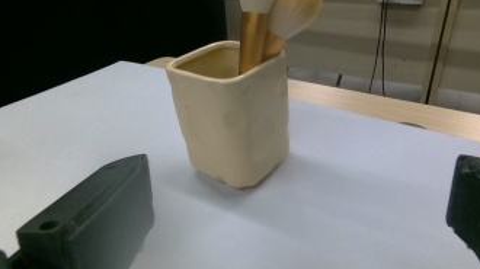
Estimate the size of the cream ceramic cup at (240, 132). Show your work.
True size: about 13.7 cm
Opposite edges: (221, 43), (252, 185)
Apparent size = sqrt((252 - 221)^2 + (185 - 43)^2) = 145 px
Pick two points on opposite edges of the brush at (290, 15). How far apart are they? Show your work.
True size: about 3.3 cm
Opposite edges: (269, 12), (312, 19)
Apparent size = sqrt((312 - 269)^2 + (19 - 12)^2) = 44 px
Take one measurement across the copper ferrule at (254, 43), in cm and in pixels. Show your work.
True size: about 1.8 cm
Opposite edges: (240, 42), (264, 44)
Apparent size = sqrt((264 - 240)^2 + (44 - 42)^2) = 24 px
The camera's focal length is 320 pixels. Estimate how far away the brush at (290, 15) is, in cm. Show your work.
Distance = focal length * true size / apparent size = 320 * 3.3 / 44 = 24.0 cm
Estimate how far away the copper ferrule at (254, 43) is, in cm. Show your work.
Distance = focal length * true size / apparent size = 320 * 1.8 / 24 = 24.0 cm
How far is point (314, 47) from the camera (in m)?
1.563
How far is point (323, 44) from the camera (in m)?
1.533
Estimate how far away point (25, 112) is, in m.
0.462
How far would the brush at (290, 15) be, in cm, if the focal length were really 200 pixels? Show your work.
Distance = focal length * true size / apparent size = 200 * 3.3 / 44 = 15.0 cm
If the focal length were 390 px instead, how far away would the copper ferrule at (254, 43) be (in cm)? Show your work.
Distance = focal length * true size / apparent size = 390 * 1.8 / 24 = 29.2 cm
